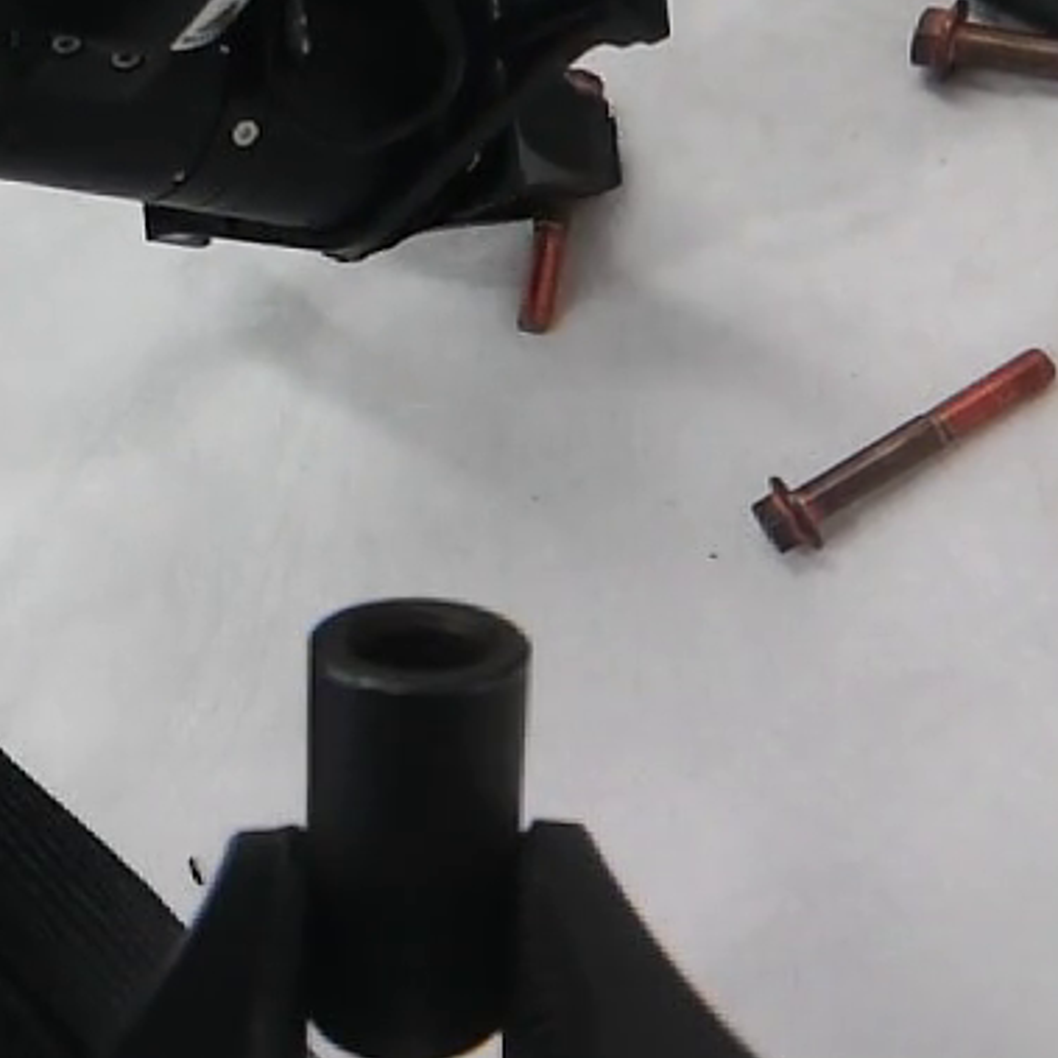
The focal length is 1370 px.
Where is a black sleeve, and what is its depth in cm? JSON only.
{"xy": [417, 788], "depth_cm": 10.2}
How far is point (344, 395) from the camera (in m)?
0.409
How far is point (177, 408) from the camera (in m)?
0.436
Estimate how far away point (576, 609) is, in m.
0.359
